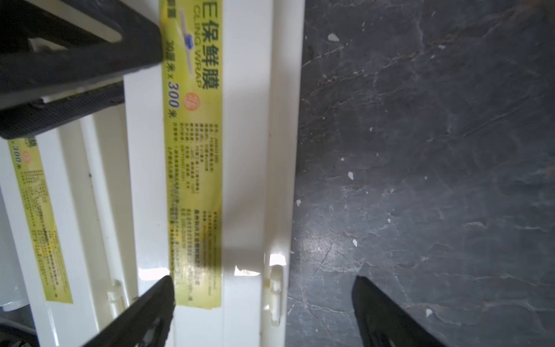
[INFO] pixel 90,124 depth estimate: 13.1 centimetres
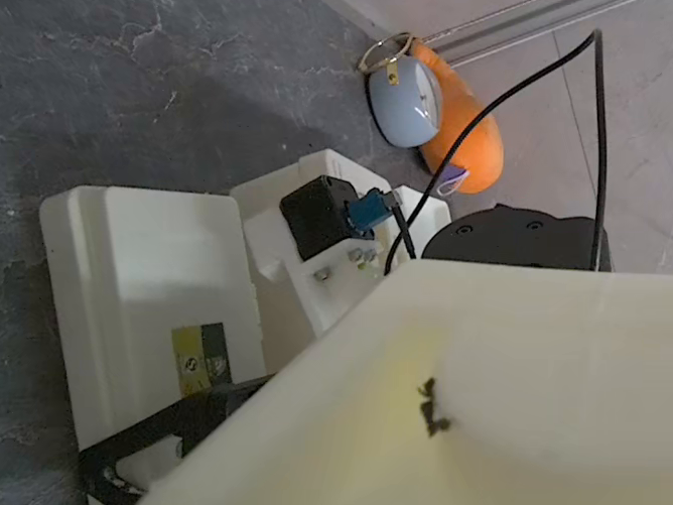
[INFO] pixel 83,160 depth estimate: 39.2 centimetres
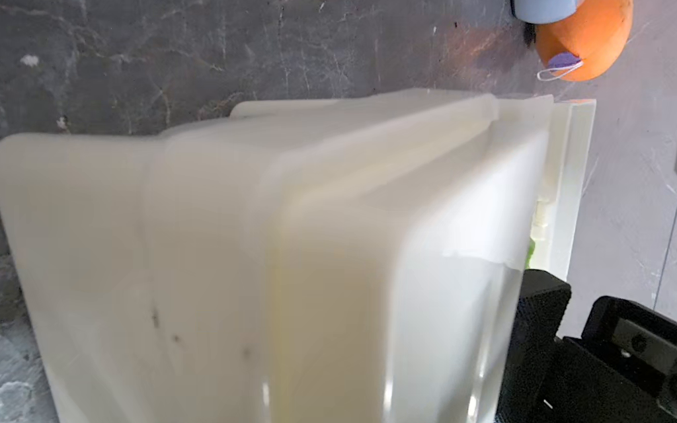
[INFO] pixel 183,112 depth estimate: 13.2 centimetres
